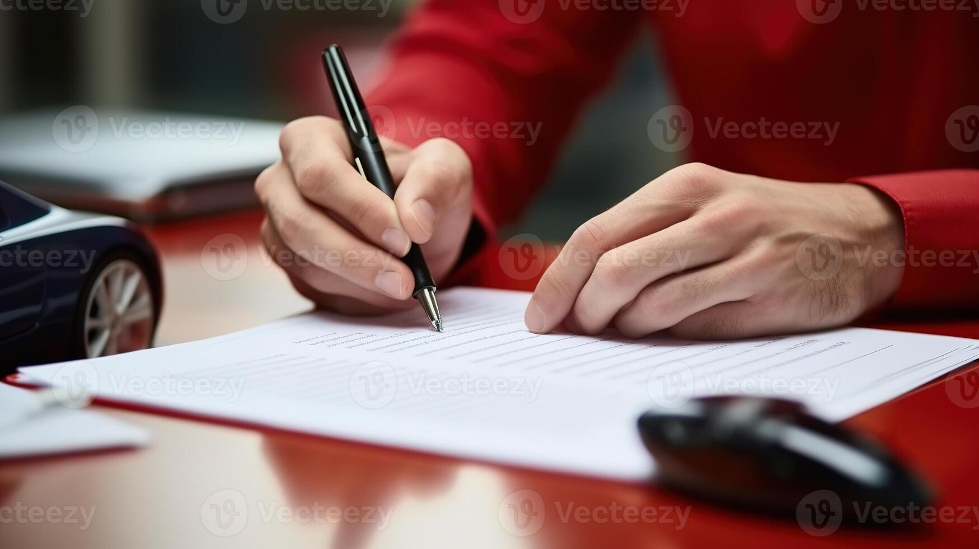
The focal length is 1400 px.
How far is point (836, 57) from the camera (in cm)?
73.7
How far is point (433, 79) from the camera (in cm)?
77.8
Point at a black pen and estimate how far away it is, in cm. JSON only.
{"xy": [374, 164], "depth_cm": 60.0}
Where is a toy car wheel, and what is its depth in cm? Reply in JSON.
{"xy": [117, 309], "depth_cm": 55.1}
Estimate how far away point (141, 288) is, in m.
0.567
